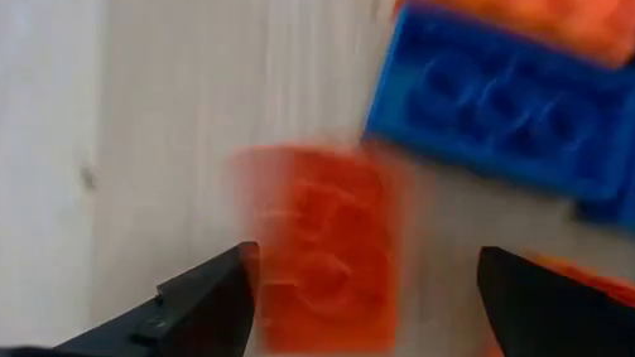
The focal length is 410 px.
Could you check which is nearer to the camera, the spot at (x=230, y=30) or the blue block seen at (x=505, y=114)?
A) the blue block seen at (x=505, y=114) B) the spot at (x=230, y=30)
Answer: A)
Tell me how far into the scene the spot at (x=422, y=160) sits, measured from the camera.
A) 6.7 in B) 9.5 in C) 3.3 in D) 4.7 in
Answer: D)
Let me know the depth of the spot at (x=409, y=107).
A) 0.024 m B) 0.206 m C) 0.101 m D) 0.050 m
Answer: C)
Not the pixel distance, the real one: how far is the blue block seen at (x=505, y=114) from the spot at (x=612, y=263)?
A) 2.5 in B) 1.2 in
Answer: A)
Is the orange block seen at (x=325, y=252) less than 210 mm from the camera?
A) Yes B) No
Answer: A)
